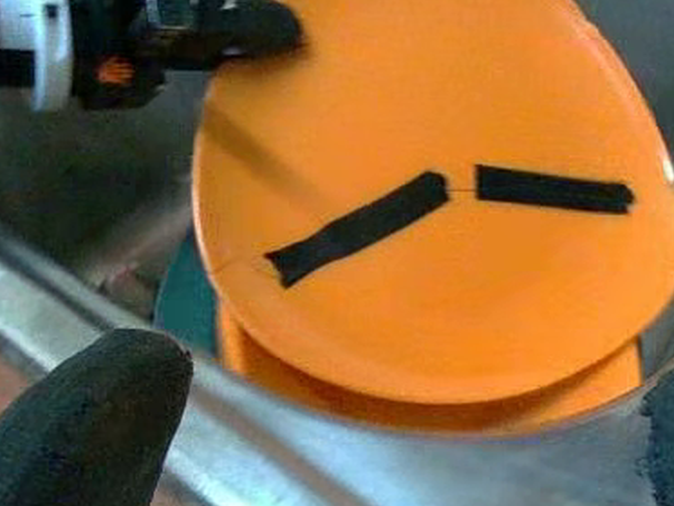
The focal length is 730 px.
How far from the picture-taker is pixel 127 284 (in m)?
0.433

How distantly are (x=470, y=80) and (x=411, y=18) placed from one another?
4.2cm

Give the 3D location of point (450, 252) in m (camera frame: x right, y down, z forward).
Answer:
(0.053, 0.000, 0.337)

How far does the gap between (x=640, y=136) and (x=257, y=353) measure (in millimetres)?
221

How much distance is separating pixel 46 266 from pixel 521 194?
220 millimetres

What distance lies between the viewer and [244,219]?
0.313 meters

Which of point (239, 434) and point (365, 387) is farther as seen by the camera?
point (365, 387)

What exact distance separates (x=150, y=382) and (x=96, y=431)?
15 millimetres

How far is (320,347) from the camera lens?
11.59 inches

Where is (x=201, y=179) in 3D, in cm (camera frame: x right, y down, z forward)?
(-5.6, -3.0, 30.7)

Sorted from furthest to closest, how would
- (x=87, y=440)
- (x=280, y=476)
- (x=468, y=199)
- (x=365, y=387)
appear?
(x=468, y=199), (x=365, y=387), (x=280, y=476), (x=87, y=440)

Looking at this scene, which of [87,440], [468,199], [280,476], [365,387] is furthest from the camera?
[468,199]

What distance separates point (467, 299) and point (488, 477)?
0.537 feet

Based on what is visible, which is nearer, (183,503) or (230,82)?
(183,503)

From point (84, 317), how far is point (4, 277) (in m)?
0.036

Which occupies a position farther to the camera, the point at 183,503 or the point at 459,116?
the point at 459,116

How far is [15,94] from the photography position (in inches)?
14.72

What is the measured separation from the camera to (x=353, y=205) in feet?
1.103

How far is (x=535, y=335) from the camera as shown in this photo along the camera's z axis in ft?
1.038

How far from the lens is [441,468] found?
0.171 metres

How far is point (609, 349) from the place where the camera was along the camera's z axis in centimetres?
30.7

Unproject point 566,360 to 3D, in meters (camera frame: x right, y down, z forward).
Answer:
(0.098, 0.046, 0.306)

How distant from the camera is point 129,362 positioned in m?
0.090
